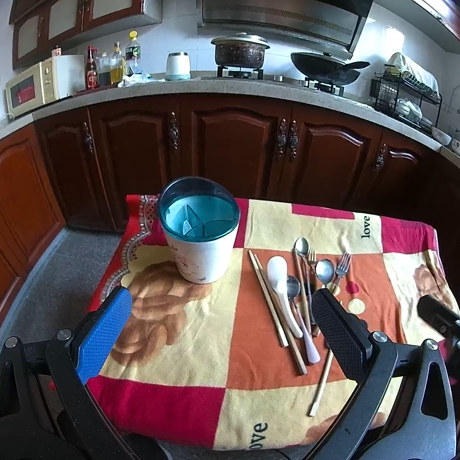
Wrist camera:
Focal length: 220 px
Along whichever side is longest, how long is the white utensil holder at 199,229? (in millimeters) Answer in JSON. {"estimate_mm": 178}
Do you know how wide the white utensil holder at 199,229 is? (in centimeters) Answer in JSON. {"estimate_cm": 11.4}
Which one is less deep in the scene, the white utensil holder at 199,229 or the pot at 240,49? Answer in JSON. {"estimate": "white utensil holder"}
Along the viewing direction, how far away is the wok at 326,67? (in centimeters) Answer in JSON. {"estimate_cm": 63.7}
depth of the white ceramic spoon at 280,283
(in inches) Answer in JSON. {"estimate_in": 13.5}
